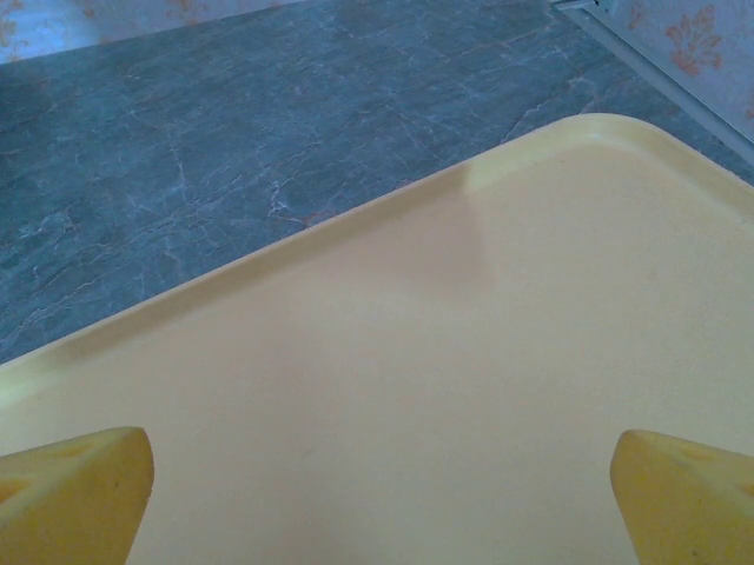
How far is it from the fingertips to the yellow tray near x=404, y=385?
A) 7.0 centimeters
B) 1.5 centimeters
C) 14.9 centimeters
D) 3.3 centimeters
A) 7.0 centimeters
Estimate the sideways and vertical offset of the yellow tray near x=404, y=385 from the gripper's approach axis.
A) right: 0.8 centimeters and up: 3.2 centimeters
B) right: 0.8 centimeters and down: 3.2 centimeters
B) right: 0.8 centimeters and down: 3.2 centimeters
